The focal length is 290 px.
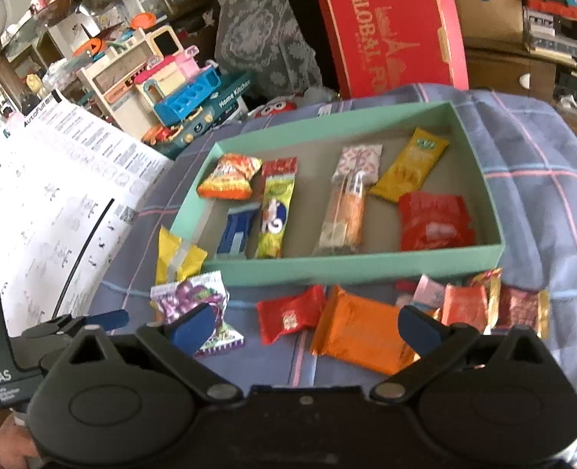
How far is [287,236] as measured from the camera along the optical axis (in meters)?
0.349

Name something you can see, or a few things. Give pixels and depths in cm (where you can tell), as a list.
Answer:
- cloth (544, 184): 24.1 cm
- clear cracker pack (348, 211)
- orange chip bag (229, 176): 39.9 cm
- green tray (352, 264): 24.6 cm
- toy kitchen (171, 87): 90.4 cm
- orange packet (360, 337): 22.4 cm

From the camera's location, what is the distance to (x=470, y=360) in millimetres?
67

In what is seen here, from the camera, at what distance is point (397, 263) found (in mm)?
231

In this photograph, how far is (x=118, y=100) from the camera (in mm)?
812

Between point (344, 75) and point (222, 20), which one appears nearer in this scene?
point (344, 75)

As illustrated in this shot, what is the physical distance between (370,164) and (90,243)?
1.923 feet

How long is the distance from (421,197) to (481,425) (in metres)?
0.273

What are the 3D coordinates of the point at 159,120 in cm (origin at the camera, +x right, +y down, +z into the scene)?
(-46.7, -40.8, 89.5)

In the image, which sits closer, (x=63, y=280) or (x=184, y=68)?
(x=63, y=280)

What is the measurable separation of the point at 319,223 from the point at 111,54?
0.982 m

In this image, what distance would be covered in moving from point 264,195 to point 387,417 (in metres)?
0.368

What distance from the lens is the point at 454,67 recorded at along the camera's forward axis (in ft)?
1.686

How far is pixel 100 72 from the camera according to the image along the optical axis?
0.695 metres

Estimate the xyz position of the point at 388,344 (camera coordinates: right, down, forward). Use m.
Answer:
(0.080, 0.090, 0.210)

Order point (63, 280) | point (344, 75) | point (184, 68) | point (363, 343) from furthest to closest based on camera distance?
point (184, 68) → point (344, 75) → point (63, 280) → point (363, 343)

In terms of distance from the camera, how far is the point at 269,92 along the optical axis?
1152mm

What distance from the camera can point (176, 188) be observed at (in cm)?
54.1
